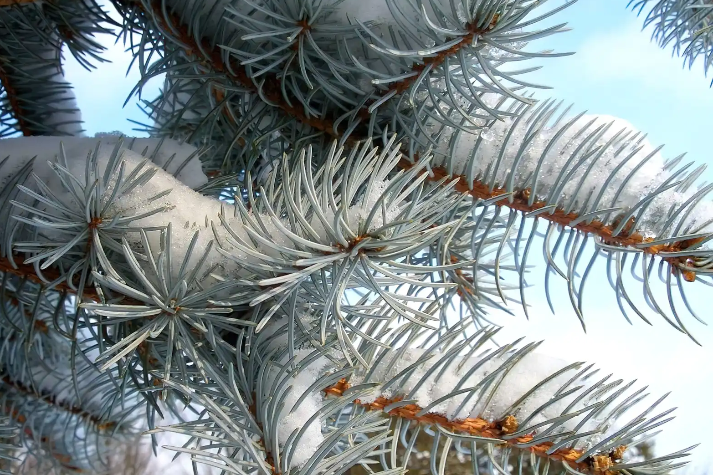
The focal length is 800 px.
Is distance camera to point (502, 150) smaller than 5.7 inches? No.
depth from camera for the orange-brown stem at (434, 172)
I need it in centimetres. It's about 24.3 centimetres away.
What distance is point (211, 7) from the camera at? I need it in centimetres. Approximately 24.7 centimetres.
